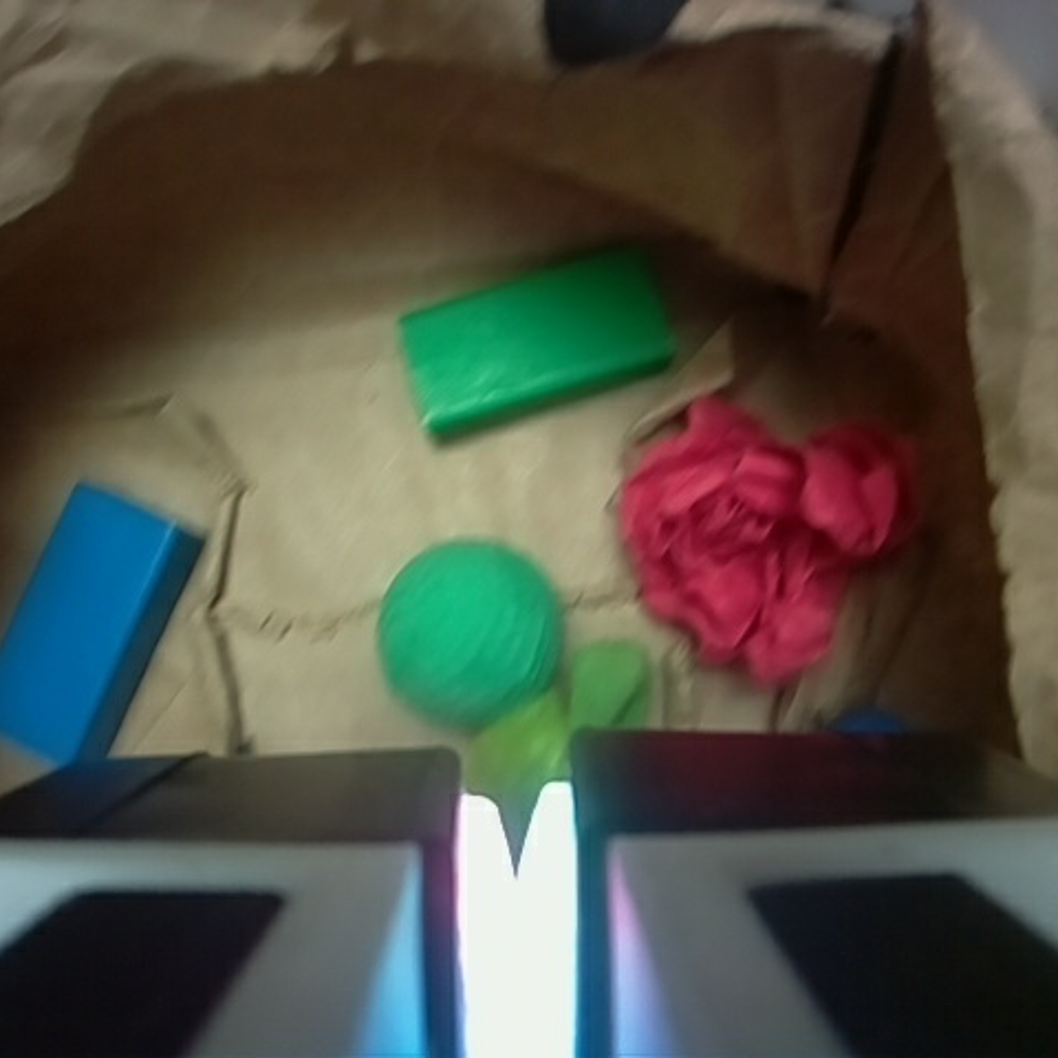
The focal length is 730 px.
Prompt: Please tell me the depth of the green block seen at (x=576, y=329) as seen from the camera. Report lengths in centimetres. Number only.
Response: 17.3

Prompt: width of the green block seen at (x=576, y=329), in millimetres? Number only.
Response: 31

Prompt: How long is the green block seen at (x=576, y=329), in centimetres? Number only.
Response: 6.1

